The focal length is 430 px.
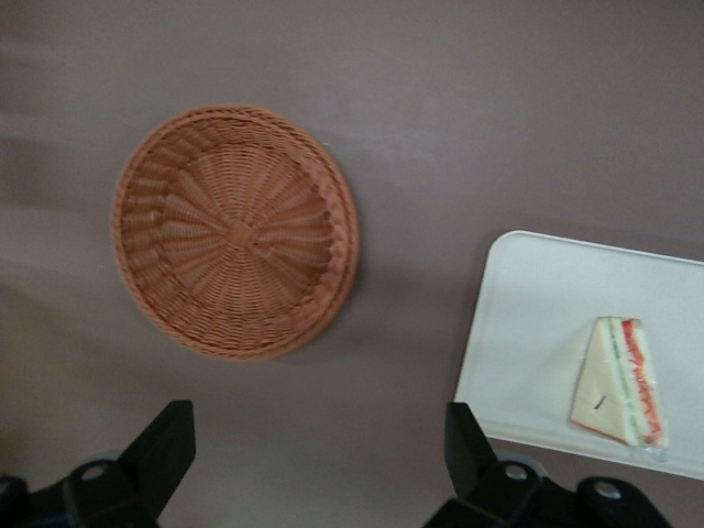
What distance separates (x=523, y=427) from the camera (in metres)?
0.546

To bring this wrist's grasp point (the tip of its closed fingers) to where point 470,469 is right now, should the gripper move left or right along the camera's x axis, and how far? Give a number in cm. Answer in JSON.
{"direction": "right", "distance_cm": 4.4}

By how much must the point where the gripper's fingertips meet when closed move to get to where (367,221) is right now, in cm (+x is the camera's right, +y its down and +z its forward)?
(2.8, -11.1, 35.5)

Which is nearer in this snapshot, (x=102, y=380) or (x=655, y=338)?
(x=655, y=338)

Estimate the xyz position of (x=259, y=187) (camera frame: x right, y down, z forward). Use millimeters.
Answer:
(-115, -99, 512)

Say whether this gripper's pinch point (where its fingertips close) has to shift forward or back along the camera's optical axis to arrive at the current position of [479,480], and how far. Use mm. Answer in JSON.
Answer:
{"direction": "back", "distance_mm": 54}

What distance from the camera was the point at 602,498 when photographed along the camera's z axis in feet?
0.302

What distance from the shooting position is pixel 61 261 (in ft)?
1.879

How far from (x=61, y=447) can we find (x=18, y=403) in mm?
89

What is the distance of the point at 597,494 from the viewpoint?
0.094m

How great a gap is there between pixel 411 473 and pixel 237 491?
0.829 feet

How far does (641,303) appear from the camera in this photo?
1.645 feet

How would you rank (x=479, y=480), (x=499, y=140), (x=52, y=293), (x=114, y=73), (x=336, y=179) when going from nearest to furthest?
(x=479, y=480), (x=336, y=179), (x=499, y=140), (x=114, y=73), (x=52, y=293)

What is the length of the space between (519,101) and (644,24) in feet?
0.469

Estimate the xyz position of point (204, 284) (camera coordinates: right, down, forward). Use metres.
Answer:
(-0.192, 0.019, 0.542)

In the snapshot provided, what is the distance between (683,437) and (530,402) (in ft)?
0.618

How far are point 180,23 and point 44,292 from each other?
39.9cm

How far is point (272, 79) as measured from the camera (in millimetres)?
500

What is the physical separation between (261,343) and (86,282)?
26.8 cm

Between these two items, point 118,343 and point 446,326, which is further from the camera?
point 118,343

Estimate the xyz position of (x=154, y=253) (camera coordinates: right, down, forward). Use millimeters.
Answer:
(-252, -20, 534)

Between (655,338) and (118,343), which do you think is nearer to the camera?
(655,338)

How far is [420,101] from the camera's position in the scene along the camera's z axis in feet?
1.600

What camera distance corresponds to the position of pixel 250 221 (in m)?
0.521

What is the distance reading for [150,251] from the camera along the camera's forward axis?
20.91 inches

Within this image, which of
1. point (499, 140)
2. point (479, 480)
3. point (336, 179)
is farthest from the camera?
point (499, 140)

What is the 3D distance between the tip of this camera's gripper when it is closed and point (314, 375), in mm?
412
